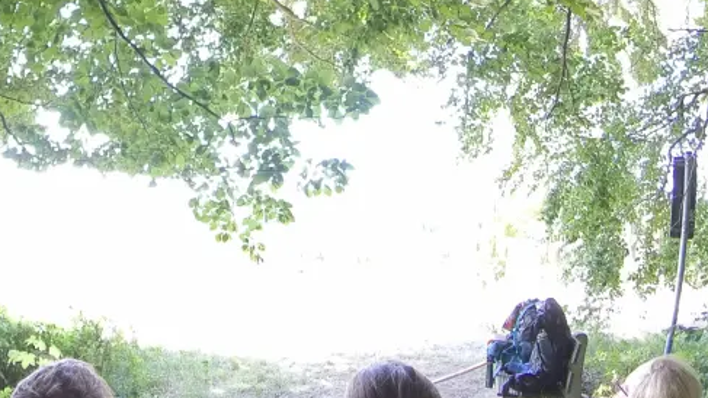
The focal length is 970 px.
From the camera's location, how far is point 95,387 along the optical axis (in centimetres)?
175

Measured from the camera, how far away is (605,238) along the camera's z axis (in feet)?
16.1

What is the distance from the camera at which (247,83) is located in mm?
3512

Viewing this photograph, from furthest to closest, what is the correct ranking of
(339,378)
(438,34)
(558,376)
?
(339,378)
(438,34)
(558,376)

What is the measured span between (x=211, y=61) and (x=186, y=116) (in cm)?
28

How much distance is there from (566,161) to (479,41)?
43.1 inches

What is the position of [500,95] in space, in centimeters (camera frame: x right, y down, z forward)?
(73, -51, 496)

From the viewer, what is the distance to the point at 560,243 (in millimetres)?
5640

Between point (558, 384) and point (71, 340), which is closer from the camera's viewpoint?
point (558, 384)

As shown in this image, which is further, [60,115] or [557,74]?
[557,74]

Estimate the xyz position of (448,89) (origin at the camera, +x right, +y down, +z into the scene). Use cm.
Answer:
(51, -59, 542)

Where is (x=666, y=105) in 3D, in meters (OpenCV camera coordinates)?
(1.56, -0.46, 4.99)

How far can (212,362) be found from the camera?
6512mm

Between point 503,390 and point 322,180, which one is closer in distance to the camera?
point 322,180

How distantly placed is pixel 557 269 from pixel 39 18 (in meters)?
3.93

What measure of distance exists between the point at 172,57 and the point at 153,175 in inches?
31.2

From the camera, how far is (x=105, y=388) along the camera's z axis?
69.7 inches

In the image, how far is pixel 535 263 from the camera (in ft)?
22.6

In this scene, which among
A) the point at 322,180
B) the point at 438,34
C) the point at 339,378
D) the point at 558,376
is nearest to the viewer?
the point at 322,180

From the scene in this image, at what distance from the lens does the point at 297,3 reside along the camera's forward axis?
5.21 meters

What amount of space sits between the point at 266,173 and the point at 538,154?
6.92ft

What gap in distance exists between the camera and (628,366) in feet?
17.4

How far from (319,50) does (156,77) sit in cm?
135
